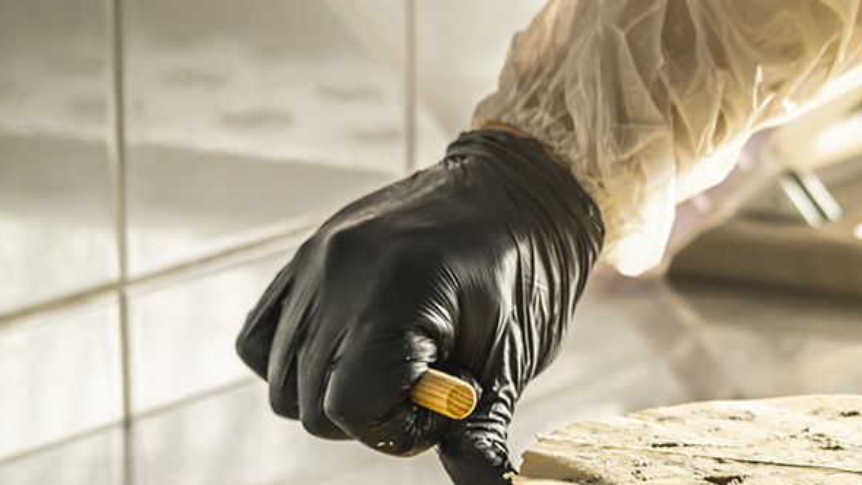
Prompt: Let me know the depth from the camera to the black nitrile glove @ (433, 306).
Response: 0.984 m, roughly.

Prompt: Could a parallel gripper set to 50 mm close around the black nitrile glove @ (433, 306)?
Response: Nope

